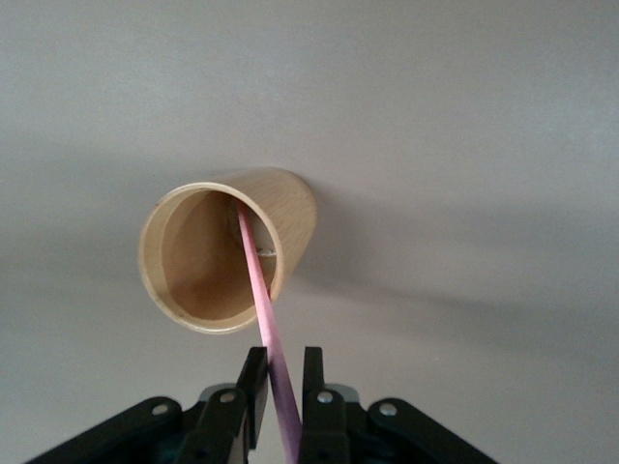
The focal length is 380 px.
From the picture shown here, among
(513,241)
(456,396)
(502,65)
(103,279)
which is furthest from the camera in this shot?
(103,279)

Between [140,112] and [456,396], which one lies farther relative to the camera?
[456,396]

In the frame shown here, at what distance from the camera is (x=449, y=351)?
321 mm

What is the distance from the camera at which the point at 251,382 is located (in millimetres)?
130

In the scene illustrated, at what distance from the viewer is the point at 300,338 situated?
0.34 m

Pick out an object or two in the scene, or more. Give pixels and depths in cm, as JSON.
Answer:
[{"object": "chopstick", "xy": [257, 280], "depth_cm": 19.7}, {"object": "tan cup", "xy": [285, 204], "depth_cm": 22.6}]

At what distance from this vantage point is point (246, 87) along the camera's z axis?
29.1 cm

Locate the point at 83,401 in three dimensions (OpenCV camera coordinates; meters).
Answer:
(-0.243, 0.179, 0.394)

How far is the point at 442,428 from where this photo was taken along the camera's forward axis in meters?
0.10

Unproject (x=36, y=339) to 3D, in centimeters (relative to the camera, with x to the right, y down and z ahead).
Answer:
(-28.5, 11.0, 38.3)

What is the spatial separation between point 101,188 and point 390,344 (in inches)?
11.44

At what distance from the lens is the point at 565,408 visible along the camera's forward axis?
1.046 feet

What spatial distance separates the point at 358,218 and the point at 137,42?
0.738 feet

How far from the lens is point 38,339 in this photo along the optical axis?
1.255ft

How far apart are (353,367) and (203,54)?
292 mm

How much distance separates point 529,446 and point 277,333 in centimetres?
30.3

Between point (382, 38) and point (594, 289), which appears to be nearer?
point (382, 38)

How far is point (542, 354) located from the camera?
310 mm
